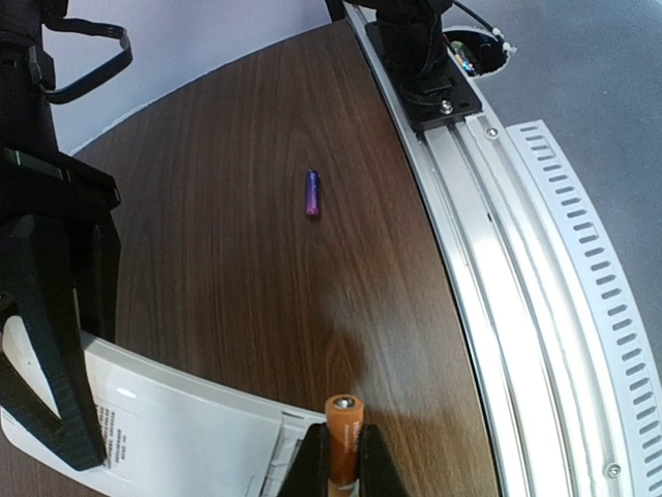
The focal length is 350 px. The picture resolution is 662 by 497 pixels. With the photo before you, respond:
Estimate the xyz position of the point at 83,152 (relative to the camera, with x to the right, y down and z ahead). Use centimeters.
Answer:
(-44.5, -18.5, 47.4)

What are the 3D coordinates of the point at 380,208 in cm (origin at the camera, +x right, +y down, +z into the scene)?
(3.2, -4.0, 27.3)

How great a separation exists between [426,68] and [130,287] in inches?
14.42

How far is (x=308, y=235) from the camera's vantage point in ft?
0.919

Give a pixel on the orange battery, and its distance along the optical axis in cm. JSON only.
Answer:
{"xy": [343, 429], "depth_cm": 8.4}

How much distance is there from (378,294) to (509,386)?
112 mm

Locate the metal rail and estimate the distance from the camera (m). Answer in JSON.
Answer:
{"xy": [517, 291], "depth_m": 0.220}

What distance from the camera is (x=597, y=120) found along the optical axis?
245 mm

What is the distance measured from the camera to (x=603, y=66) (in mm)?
265

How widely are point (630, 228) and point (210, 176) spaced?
39.1 cm

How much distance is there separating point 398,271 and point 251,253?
12.4 centimetres

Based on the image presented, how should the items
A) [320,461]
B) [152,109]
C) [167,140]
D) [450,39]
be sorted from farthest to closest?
1. [152,109]
2. [167,140]
3. [450,39]
4. [320,461]

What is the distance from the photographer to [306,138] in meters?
0.324

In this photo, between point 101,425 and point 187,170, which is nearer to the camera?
point 101,425

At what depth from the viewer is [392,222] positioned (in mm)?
266

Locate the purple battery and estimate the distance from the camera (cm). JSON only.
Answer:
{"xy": [311, 193], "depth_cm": 28.6}

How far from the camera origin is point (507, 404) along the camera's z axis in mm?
195

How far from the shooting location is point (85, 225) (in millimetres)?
95

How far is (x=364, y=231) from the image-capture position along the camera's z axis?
0.882 ft

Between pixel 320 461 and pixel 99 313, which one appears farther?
pixel 99 313
